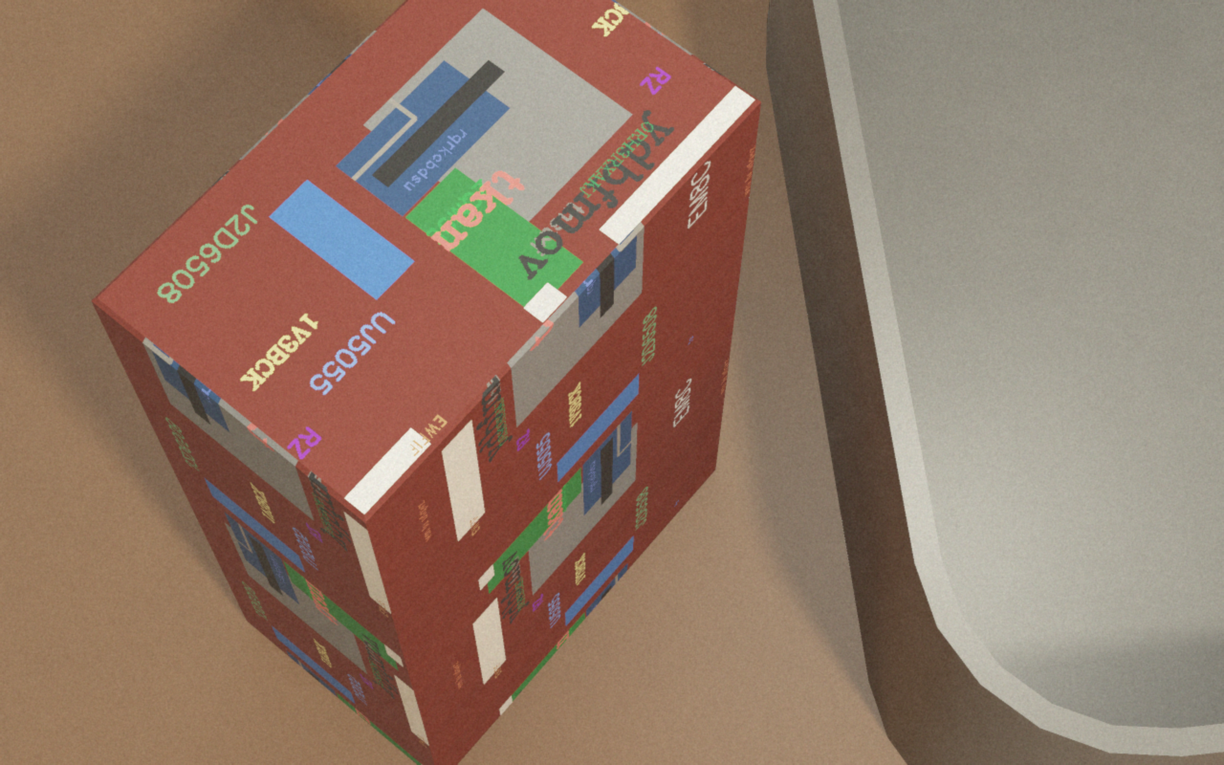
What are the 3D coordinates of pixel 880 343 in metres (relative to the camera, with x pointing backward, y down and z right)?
(-0.425, -0.008, 0.054)

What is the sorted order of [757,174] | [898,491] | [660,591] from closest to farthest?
[898,491] → [660,591] → [757,174]

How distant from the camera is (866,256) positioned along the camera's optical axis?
0.433 meters

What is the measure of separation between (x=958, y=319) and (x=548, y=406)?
0.589ft

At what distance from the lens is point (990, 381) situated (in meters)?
0.504

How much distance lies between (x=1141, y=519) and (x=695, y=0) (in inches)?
6.97

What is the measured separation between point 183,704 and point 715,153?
20.1 cm

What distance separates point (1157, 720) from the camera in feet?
1.541

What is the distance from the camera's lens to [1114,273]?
0.516 metres

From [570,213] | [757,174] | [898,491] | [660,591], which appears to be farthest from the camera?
[757,174]

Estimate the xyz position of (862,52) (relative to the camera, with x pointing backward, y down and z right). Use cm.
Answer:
(-54.3, -8.5, 6.4)

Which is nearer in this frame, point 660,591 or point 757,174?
point 660,591

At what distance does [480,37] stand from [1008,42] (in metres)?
0.228

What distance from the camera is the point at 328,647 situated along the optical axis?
431 millimetres

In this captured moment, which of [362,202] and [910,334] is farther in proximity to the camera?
[910,334]

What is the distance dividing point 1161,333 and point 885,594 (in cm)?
11.6

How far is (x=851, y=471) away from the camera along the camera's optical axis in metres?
0.471

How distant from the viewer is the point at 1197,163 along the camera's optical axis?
0.529 metres

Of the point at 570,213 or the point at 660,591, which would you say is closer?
the point at 570,213

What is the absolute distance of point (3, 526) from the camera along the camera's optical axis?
19.35 inches

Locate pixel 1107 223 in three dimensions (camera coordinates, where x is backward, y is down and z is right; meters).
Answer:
(-0.522, -0.039, 0.122)

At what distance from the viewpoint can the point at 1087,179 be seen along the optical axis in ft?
1.731

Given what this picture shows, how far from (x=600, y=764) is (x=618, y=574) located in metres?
0.043
